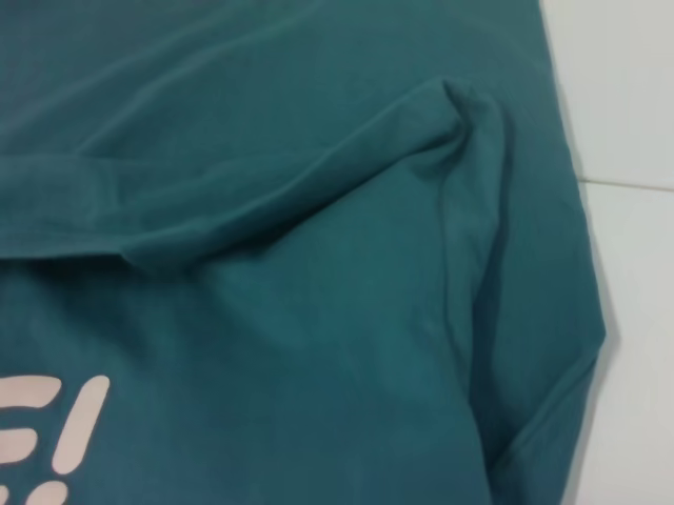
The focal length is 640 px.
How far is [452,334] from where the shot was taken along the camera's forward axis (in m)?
0.237

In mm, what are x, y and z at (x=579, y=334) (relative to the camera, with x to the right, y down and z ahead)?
(86, 29, 235)

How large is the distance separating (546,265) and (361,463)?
0.107 meters

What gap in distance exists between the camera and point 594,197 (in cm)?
27.6

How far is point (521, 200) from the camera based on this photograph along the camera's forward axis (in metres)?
0.274

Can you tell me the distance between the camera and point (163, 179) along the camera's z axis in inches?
11.91

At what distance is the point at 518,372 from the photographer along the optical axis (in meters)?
0.229

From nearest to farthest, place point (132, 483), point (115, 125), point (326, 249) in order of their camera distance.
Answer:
point (132, 483), point (326, 249), point (115, 125)

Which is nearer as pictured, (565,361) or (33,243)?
(565,361)

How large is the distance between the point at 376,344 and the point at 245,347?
5.0cm

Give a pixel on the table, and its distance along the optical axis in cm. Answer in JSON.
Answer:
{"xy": [632, 210], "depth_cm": 27.0}

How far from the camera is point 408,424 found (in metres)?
0.218

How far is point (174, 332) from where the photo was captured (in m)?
0.250

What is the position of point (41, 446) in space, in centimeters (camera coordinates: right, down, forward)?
(-10.6, 6.8, 22.6)

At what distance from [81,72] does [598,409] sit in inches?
12.34

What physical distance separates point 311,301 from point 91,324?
0.088m

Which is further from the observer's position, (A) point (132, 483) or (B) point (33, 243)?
(B) point (33, 243)

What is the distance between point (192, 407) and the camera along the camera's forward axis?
230 millimetres

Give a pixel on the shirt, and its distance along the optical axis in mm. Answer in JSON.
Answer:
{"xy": [316, 296], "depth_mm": 254}
